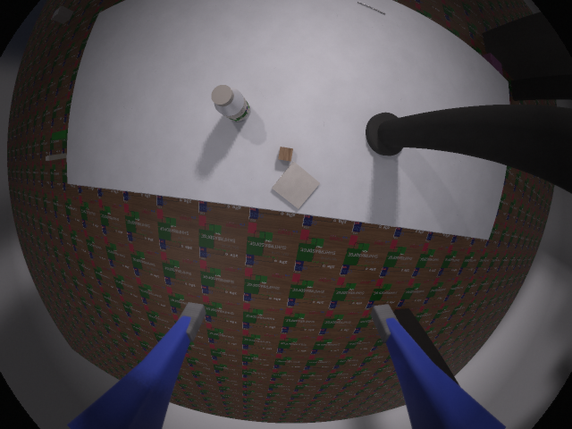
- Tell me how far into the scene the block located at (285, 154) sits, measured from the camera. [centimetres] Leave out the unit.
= 35.4
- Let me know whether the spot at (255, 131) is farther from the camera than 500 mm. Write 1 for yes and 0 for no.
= 0
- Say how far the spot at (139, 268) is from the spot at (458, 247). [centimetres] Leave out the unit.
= 261.9
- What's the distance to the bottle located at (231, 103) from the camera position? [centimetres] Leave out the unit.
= 25.2
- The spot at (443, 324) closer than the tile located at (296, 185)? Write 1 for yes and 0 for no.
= 0
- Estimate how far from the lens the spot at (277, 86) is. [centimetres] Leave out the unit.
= 33.6
